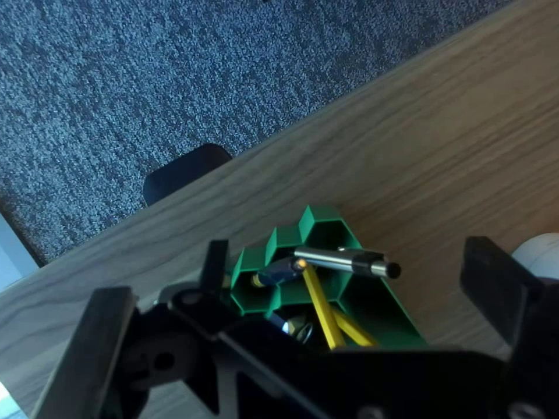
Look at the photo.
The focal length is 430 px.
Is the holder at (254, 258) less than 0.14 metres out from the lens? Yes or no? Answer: no
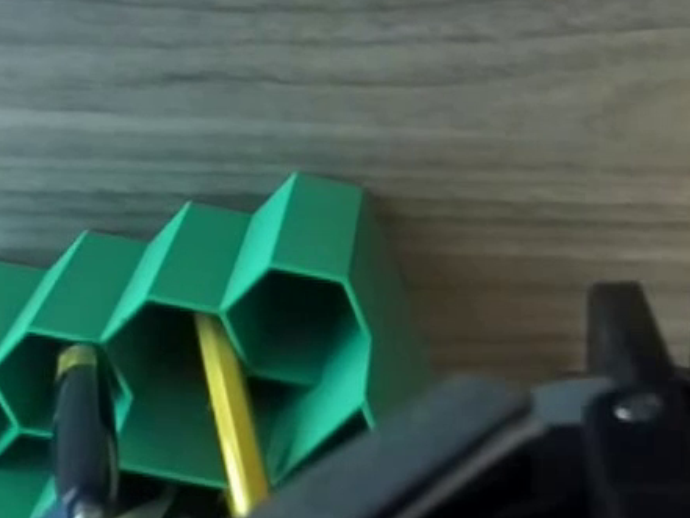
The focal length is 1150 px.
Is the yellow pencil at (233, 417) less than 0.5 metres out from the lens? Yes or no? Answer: yes
